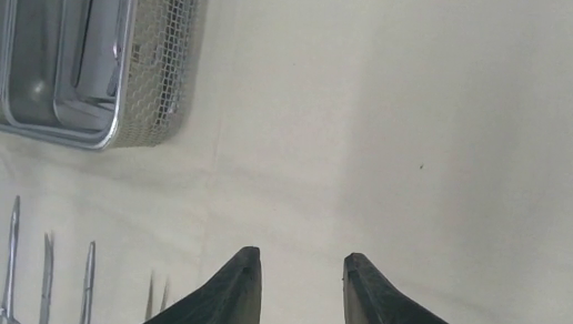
Where along the depth axis is the point at (561, 142), counting from the camera (centimeters)? Answer: 24.1 centimetres, roughly.
Now determine: the point at (219, 180) or the point at (442, 223), which is farther from the camera? Answer: That's the point at (219, 180).
What's the distance from my viewpoint to the point at (150, 133) (centimeters)? Answer: Somewhere near 36.6 centimetres.
Is the point at (544, 267) nearer than 40 centimetres to the camera or not? Answer: Yes.
How far would I have to move to get from the point at (394, 44) to the point at (442, 223) in a straight line (centimeters)? Answer: I'd say 11.2 centimetres.
does the point at (394, 44) exceed 10 centimetres in distance from the camera Answer: Yes.
What's the camera depth reading for the point at (394, 107) (centimeters)? Answer: 29.2 centimetres.
Compute the norm of the vector from the point at (150, 133) to the point at (219, 180). (Unit: centimeters) Answer: Straight line: 6.2 centimetres.
